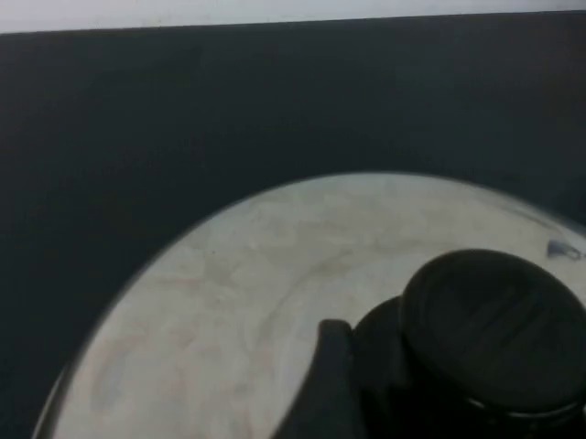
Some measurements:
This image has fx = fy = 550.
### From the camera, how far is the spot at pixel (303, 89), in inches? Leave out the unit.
12.8

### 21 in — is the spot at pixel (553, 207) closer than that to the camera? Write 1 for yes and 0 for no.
1

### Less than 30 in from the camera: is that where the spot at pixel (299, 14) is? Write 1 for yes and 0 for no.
1

